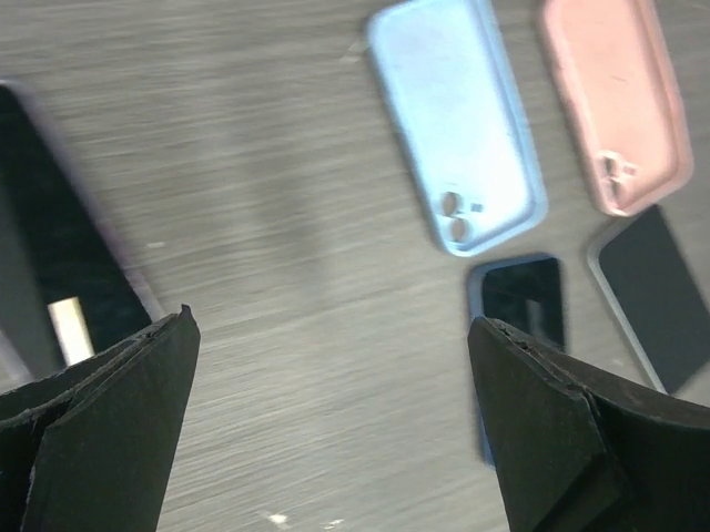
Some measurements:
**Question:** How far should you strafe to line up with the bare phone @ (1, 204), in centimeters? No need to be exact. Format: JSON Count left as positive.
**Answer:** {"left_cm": 16}

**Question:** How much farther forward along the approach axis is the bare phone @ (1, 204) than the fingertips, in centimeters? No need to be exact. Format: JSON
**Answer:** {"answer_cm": 9}

